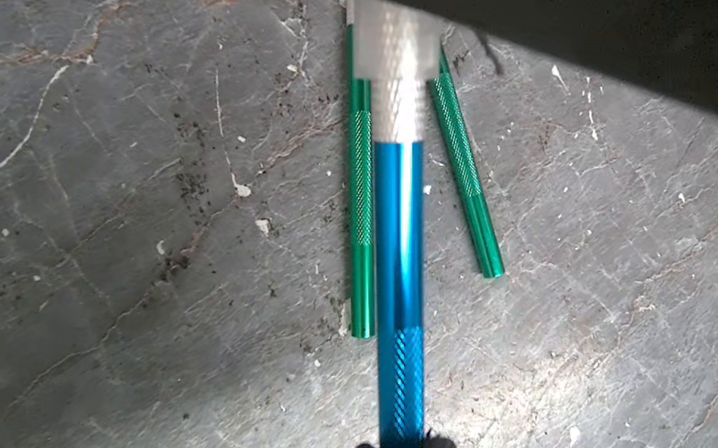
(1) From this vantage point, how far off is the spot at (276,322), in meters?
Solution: 0.174
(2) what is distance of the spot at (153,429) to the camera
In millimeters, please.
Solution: 168
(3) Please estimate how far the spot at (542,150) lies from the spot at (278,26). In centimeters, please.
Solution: 10.1
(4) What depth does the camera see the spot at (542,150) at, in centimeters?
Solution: 19.2
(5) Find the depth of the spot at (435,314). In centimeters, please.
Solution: 18.4
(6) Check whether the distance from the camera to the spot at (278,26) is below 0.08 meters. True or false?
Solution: false
